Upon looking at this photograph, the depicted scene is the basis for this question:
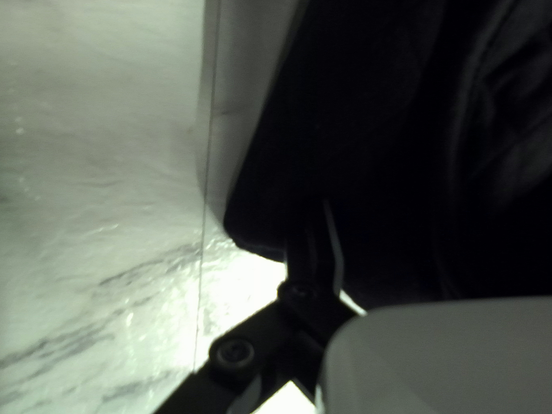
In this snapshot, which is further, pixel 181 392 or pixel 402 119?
pixel 402 119

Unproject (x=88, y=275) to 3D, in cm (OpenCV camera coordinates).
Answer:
(-6.7, 2.5, 14.7)

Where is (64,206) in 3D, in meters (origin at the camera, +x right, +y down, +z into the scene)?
(-0.073, 0.000, 0.141)

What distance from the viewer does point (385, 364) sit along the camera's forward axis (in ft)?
0.22

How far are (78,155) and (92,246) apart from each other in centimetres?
3.2

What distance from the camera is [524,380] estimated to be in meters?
0.06

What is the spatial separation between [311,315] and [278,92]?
9.9 cm

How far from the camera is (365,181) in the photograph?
170 mm

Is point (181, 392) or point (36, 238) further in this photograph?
point (36, 238)

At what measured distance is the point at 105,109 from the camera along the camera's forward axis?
0.473ft

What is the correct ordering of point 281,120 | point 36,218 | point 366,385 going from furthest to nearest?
point 281,120 → point 36,218 → point 366,385

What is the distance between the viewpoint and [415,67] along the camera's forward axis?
16.7cm

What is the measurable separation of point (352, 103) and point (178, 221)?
82mm

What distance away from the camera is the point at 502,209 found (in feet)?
0.59

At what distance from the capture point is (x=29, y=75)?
0.13 metres

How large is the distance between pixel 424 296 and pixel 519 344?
0.11 metres

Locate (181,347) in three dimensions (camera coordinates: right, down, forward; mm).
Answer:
(-38, 57, 164)

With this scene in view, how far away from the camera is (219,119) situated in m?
0.16

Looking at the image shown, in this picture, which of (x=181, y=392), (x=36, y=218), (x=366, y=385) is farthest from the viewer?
(x=36, y=218)

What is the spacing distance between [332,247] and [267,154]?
0.06m

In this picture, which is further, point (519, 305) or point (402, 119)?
point (402, 119)

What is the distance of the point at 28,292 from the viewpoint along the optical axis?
0.14 metres
